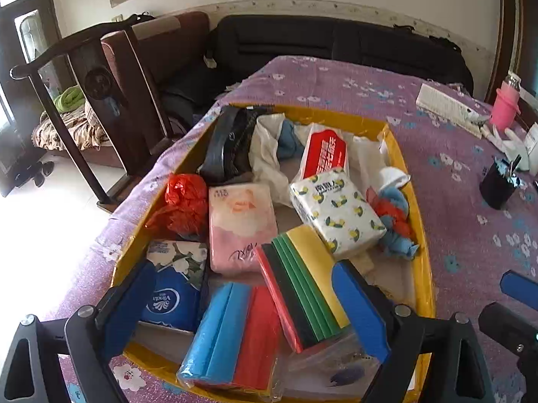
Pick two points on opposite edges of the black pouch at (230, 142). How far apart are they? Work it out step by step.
Actual span ~ 4.1 cm
Endpoints: (211, 136), (248, 149)
Apparent span = sqrt((248 - 211)**2 + (149 - 136)**2) = 39 px
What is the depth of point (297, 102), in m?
0.411
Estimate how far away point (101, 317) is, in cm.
6.3
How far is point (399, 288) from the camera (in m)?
0.160
